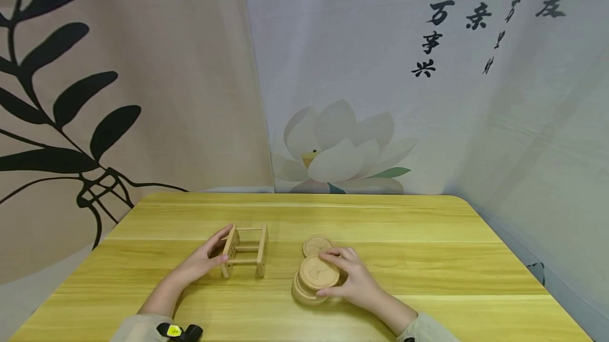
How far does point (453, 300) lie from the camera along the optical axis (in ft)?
1.445

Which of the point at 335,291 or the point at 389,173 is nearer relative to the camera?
the point at 335,291

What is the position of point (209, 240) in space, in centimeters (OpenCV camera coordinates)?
(-20.7, 16.2, 47.8)

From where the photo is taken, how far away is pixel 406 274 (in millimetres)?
490

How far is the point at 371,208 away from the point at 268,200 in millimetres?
304

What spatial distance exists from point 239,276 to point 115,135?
18.76 inches

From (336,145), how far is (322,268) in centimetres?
34.6

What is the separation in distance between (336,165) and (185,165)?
41.9 cm

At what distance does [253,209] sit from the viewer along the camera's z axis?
0.643m

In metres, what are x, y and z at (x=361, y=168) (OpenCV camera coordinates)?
(0.156, -0.008, 0.678)

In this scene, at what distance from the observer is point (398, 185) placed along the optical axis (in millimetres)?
726

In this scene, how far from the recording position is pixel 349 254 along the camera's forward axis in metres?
0.444

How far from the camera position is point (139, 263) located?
49.9cm

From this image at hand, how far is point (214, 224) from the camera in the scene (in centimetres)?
59.3

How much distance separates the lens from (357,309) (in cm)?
41.0

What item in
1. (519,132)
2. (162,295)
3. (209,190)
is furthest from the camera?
(209,190)

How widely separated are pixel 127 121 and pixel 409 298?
75.8 centimetres

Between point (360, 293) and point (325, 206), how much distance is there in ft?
0.989

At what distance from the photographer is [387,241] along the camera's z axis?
56.8 centimetres

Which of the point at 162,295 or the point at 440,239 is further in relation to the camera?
the point at 440,239

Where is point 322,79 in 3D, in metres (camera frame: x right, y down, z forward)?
(0.032, -0.229, 0.512)

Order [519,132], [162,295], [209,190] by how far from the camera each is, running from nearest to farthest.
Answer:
1. [162,295]
2. [519,132]
3. [209,190]

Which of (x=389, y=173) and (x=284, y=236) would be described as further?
(x=389, y=173)
